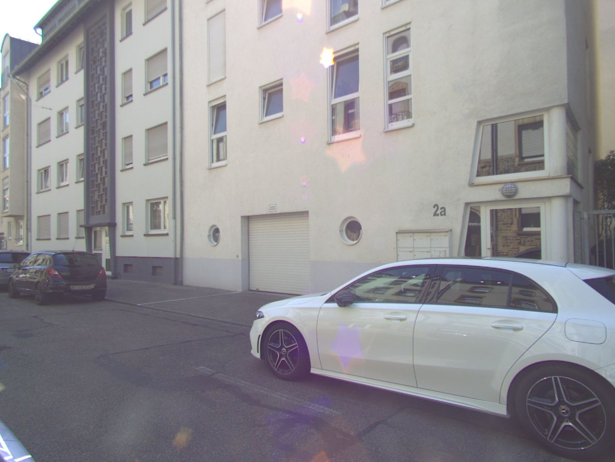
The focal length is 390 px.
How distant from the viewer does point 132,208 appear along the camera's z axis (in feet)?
55.0

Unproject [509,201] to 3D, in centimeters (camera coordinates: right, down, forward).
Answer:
(379, -53, 741)

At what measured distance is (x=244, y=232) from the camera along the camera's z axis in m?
12.1

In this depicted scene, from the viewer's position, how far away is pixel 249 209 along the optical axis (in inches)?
463

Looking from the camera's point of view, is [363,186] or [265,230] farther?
[265,230]

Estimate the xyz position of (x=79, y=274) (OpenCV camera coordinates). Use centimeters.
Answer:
(-635, 118, 1081)

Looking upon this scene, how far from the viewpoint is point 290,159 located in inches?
423

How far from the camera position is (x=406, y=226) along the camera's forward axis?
8562mm

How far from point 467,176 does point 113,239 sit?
1512 centimetres

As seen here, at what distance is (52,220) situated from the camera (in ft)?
72.9

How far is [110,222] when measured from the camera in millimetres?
17163

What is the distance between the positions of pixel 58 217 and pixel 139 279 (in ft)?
31.7

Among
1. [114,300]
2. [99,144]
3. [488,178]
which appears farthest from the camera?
[99,144]

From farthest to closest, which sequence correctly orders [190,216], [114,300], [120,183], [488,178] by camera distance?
1. [120,183]
2. [190,216]
3. [114,300]
4. [488,178]

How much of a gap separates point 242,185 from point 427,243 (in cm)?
613

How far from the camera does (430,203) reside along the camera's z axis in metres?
8.23

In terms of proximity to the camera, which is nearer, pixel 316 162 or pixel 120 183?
pixel 316 162

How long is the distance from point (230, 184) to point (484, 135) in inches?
295

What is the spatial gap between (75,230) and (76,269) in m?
11.0

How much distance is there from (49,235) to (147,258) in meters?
11.4

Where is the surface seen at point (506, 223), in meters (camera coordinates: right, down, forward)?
(4.91, -0.18, 9.74)

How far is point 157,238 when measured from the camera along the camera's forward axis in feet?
49.5

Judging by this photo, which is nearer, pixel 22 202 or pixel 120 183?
pixel 120 183
